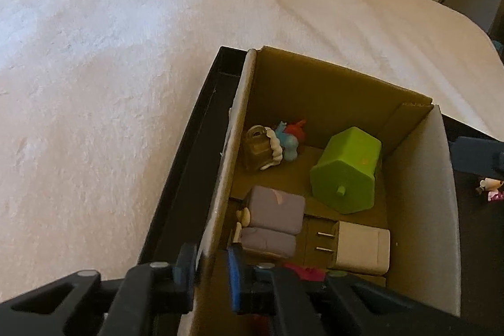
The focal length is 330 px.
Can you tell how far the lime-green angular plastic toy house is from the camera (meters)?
0.208
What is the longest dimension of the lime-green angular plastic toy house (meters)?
0.062
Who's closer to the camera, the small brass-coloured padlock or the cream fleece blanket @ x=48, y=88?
small brass-coloured padlock
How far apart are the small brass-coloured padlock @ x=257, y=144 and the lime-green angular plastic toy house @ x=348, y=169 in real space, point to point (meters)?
0.066
